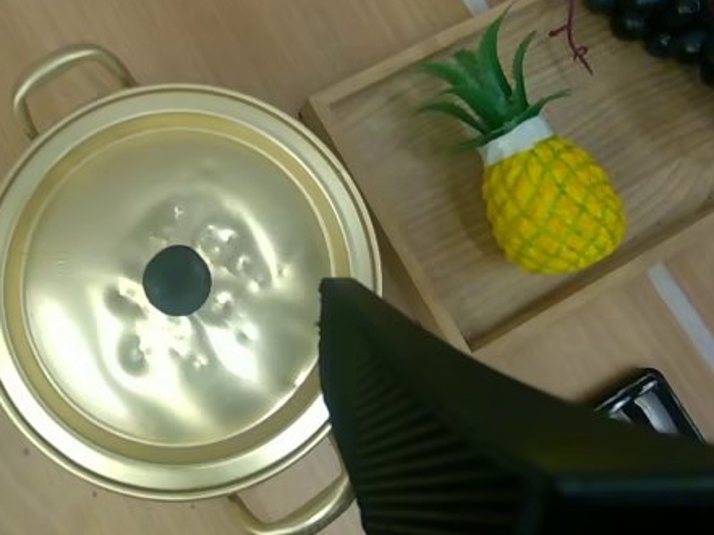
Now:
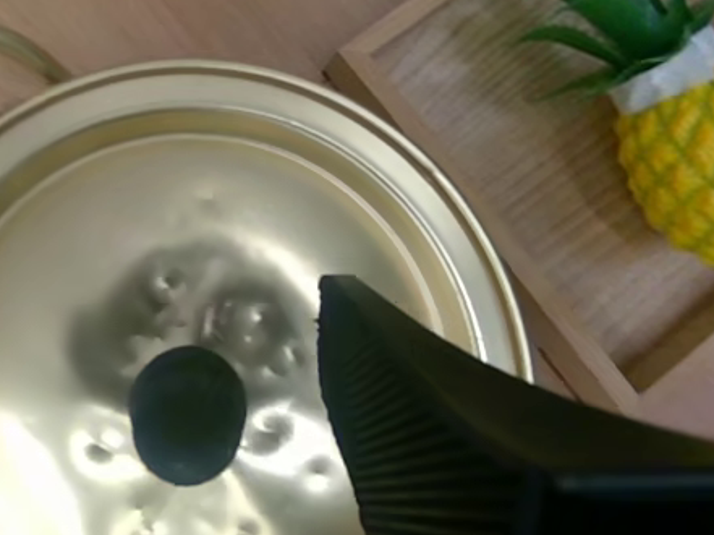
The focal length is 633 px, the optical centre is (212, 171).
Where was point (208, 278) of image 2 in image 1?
[200, 212]
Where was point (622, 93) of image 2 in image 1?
[484, 152]
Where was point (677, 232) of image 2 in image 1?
[508, 247]
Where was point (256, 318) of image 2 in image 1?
[225, 239]
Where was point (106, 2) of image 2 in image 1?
[160, 44]
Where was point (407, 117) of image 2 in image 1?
[346, 148]
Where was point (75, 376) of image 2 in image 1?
[114, 256]
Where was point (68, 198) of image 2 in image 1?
[126, 156]
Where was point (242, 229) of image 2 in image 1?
[225, 189]
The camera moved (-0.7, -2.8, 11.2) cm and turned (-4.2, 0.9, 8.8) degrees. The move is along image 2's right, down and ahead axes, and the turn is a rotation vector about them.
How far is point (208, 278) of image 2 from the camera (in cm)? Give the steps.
Same point in image 1: (200, 212)
Lens distortion: small
With the camera's turn undone = (200, 212) rotated by (4.2, -0.9, -8.8) degrees = (193, 168)
Shift in y = 168 - 278 = -110 px
Pixels from centre = 168 - 171 = -3 px
Depth = (focal length · move down - pixels from centre · move ahead) / shift = (633 · (-2.8) - (-3) · 11.2) / (-110) = (-1772.4 - (-33.6)) / (-110) = -1738.8 / (-110) = 15.8 cm
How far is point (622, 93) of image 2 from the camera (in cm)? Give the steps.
Same point in image 1: (484, 152)
Lens distortion: small
With the camera's turn undone = (484, 152) rotated by (4.2, -0.9, -8.8) degrees = (465, 65)
Shift in x = 465 - 622 = -157 px
Pixels from centre = 465 - 212 = 253 px
Depth = (focal length · move right - pixels from centre · move ahead) / shift = (633 · (-0.7) - 253 · 11.2) / (-157) = (-443.1 - 2833.6) / (-157) = -3276.7 / (-157) = 20.9 cm
